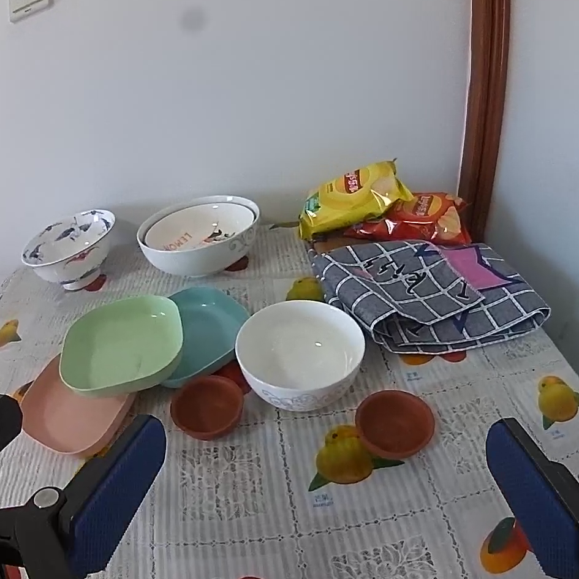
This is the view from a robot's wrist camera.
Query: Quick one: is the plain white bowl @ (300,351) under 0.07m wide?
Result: no
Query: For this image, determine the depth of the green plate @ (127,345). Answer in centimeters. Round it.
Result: 39cm
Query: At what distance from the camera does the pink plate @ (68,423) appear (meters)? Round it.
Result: 0.33m
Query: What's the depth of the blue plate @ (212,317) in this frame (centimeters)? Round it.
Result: 46cm
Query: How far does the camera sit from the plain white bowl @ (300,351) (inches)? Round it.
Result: 16in
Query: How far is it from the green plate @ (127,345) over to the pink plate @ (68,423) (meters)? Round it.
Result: 0.11m
